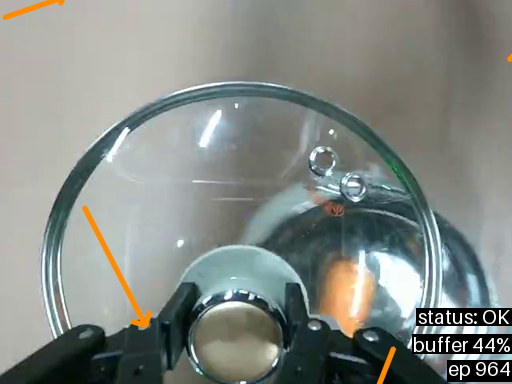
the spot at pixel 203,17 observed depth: 368 mm
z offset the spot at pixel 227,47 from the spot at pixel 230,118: 182 mm
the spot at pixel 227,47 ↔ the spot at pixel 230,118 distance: 226 mm
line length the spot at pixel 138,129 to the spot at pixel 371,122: 293 mm
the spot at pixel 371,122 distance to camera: 379 mm
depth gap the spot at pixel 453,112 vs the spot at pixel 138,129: 197 mm
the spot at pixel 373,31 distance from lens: 367 mm
